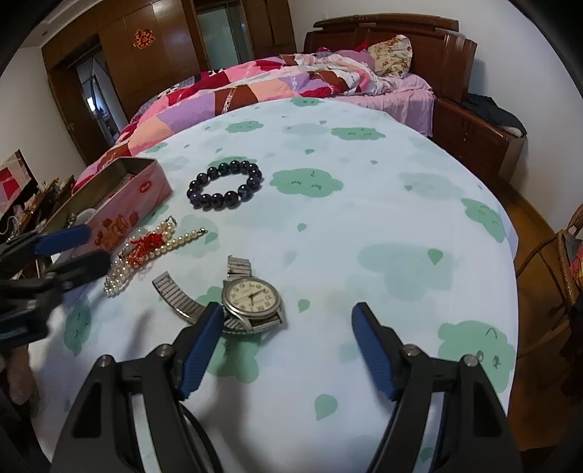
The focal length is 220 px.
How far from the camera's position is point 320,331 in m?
0.115

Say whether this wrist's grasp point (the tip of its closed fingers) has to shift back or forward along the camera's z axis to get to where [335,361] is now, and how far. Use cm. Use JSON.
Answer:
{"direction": "back", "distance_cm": 2.7}

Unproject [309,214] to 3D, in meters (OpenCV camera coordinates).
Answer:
(0.020, -0.027, 0.175)

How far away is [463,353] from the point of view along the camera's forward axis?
8.1 centimetres

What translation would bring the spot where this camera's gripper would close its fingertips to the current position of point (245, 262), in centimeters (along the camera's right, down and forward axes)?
(-2.9, -2.7, 2.5)

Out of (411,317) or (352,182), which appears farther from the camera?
(352,182)

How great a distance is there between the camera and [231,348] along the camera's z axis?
0.383 ft

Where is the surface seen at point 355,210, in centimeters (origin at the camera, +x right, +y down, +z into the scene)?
(5.6, -3.0, 16.9)

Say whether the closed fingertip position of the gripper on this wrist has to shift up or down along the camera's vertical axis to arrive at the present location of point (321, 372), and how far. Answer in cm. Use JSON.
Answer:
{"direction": "down", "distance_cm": 2.6}

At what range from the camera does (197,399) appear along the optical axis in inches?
3.81

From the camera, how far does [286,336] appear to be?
117 mm

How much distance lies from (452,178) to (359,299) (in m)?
0.167

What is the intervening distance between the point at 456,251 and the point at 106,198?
44.4 centimetres

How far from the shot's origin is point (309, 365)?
0.103 meters

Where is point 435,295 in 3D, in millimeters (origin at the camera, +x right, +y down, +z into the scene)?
(90, 28, 109)

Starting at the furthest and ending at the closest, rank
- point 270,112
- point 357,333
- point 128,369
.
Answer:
point 270,112, point 357,333, point 128,369

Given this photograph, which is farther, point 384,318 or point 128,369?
point 384,318

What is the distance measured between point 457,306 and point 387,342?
0.065 metres

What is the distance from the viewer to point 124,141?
744mm

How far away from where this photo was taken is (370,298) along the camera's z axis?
0.397 ft

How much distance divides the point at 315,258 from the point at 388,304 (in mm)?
56

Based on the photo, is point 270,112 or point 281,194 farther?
point 270,112

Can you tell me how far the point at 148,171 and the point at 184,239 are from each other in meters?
0.104

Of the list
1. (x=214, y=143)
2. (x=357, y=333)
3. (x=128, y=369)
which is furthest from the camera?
(x=214, y=143)

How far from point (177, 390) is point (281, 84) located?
3.586 ft

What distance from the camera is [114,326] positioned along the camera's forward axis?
0.445 ft

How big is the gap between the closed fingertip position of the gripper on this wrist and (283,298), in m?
0.007
